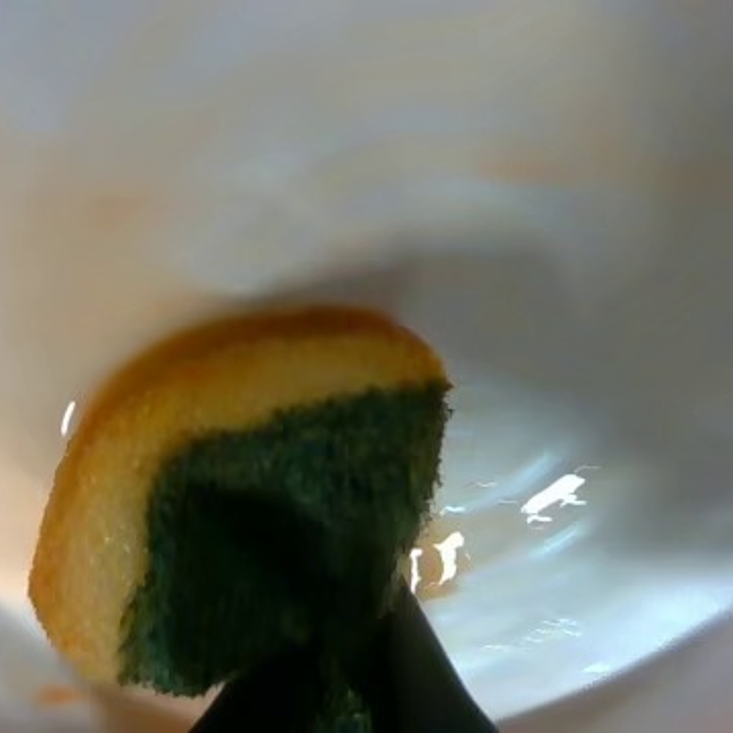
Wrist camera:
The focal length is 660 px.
The sponge located at (245, 489) has a width of 46mm.
